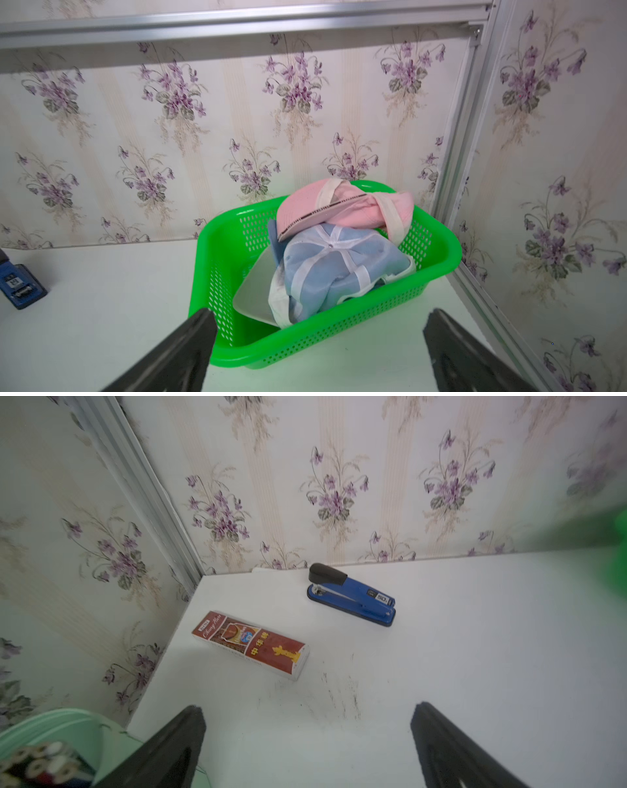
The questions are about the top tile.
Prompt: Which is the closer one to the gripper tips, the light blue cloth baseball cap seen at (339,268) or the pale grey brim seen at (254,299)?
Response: light blue cloth baseball cap

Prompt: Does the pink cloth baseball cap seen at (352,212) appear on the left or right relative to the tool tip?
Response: right

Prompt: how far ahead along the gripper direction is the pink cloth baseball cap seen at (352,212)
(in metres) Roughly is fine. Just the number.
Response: 0.22

